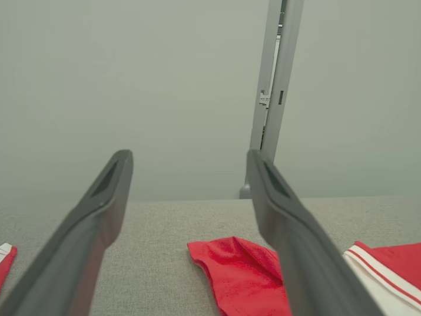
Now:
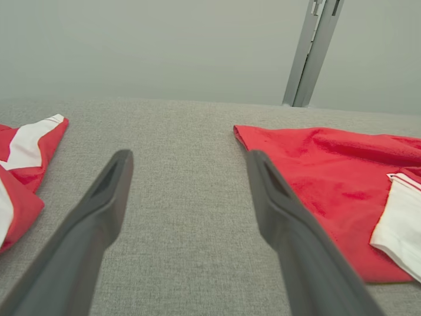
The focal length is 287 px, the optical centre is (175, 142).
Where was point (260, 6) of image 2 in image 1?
[212, 100]
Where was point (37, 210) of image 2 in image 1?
out of view
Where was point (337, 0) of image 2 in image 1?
[281, 91]
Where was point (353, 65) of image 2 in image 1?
[304, 146]
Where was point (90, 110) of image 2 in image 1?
[43, 229]
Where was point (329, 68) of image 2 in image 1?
[282, 149]
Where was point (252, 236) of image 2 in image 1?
out of view
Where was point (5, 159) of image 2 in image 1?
out of view
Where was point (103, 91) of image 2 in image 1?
[64, 185]
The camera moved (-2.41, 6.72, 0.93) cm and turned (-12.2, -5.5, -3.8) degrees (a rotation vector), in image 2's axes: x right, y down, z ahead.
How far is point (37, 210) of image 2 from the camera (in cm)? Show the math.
Match in image 1: out of view, so can't triangulate
Estimated depth: about 22.8 cm
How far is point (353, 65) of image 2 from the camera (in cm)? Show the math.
Match in image 1: (304, 146)
Lens distortion: small
With the camera's turn undone = (304, 146) rotated by (12.2, 5.5, 3.8) degrees = (343, 93)
Disparity in y = 93 - 65 = 28 px
Pixels from centre = 93 - 142 = -49 px
Depth = (focal length * move down - pixels from centre * move ahead) / disparity = (287 * 6.72 - (-49) * 0.93) / 28 = (1928.64 - (-45.57)) / 28 = 1974.21 / 28 = 70.5 cm
